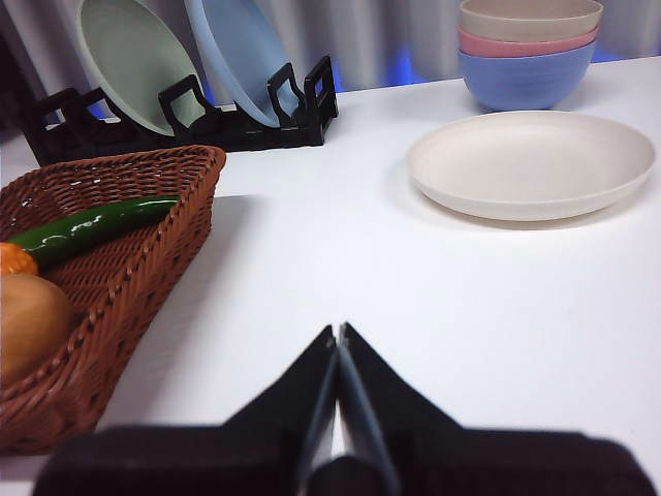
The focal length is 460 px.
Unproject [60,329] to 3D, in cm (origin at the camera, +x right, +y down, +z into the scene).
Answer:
(-15.6, 4.6, 26.3)

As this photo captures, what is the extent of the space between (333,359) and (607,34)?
75.9 centimetres

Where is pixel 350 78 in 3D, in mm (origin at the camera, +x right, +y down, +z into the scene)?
(19, -273, 754)

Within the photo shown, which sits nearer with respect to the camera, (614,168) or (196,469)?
(196,469)

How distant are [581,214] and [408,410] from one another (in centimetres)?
33.0

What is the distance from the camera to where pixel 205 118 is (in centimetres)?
63.7

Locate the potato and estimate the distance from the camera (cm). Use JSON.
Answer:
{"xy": [29, 323], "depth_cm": 24.8}

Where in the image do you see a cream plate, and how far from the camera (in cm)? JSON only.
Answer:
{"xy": [532, 163], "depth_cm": 43.5}

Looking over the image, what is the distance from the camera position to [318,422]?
8.8cm

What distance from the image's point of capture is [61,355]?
0.684 ft

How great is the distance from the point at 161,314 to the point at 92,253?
10.6 cm

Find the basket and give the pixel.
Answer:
(124, 257)

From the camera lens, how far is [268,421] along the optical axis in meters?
0.079

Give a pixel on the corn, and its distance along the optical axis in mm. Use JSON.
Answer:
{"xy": [11, 257], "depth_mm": 311}

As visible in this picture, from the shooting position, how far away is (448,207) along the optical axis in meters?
0.379

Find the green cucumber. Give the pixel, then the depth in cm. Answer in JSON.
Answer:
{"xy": [93, 227], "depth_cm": 38.2}

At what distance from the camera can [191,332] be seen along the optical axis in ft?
1.020

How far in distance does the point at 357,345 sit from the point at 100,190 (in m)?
0.397

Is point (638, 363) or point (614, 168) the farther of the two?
point (614, 168)

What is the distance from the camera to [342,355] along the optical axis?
0.109 meters

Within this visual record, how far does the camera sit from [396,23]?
70.0 cm
